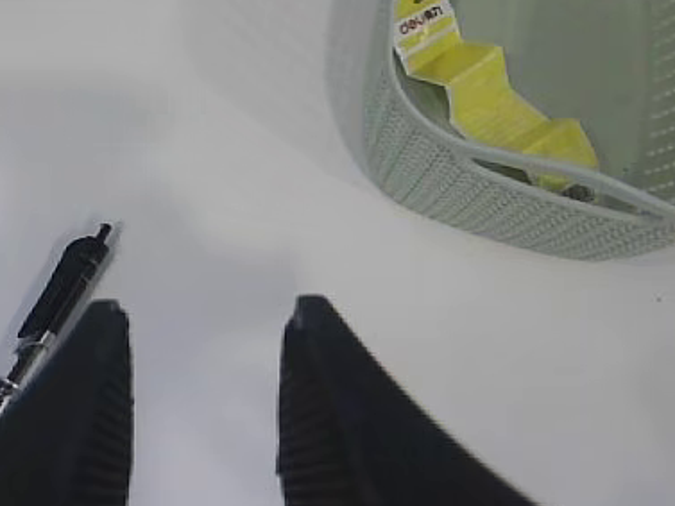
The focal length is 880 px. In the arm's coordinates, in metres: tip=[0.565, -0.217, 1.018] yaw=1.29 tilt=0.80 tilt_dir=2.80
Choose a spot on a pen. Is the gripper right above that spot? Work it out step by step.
Pen: pixel (51, 303)
Going straight down, the gripper lands at: (150, 426)
Error right in the picture ~ -0.041 m
Error up in the picture ~ 0.048 m
Picture right, in the arm's axes = (cos(yaw), sin(yaw)) = (cos(1.29), sin(1.29)) = (0.277, 0.961)
Picture up, in the arm's axes = (-sin(yaw), cos(yaw)) = (-0.961, 0.277)
Move = error right * picture right + error up * picture up = -0.041 * (0.277, 0.961) + 0.048 * (-0.961, 0.277) = (-0.057, -0.026) m
Target = tip + move = (0.565, -0.217) + (-0.057, -0.026) = (0.508, -0.243) m
Distance to move = sqrt((-0.057)**2 + (-0.026)**2) = 0.063 m
Lined up (within 0.02 m)? 0.063 >= 0.02, so no
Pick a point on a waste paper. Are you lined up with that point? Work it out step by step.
Waste paper: pixel (480, 86)
Going straight down, the gripper lands at: (150, 426)
Error right in the picture ~ 0.153 m
Error up in the picture ~ 0.151 m
Picture right, in the arm's axes = (cos(yaw), sin(yaw)) = (cos(1.29), sin(1.29)) = (0.277, 0.961)
Picture up, in the arm's axes = (-sin(yaw), cos(yaw)) = (-0.961, 0.277)
Move = error right * picture right + error up * picture up = 0.153 * (0.277, 0.961) + 0.151 * (-0.961, 0.277) = (-0.103, 0.189) m
Target = tip + move = (0.565, -0.217) + (-0.103, 0.189) = (0.462, -0.028) m
Distance to move = sqrt((-0.103)**2 + 0.189**2) = 0.215 m
Lined up (within 0.02 m)? 0.215 >= 0.02, so no
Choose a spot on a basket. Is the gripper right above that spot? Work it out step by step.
Basket: pixel (387, 113)
Going straight down, the gripper lands at: (150, 426)
Error right in the picture ~ 0.088 m
Error up in the picture ~ 0.112 m
Picture right, in the arm's axes = (cos(yaw), sin(yaw)) = (cos(1.29), sin(1.29)) = (0.277, 0.961)
Picture up, in the arm's axes = (-sin(yaw), cos(yaw)) = (-0.961, 0.277)
Move = error right * picture right + error up * picture up = 0.088 * (0.277, 0.961) + 0.112 * (-0.961, 0.277) = (-0.083, 0.116) m
Target = tip + move = (0.565, -0.217) + (-0.083, 0.116) = (0.482, -0.101) m
Distance to move = sqrt((-0.083)**2 + 0.116**2) = 0.143 m
Lined up (within 0.02 m)? 0.143 >= 0.02, so no
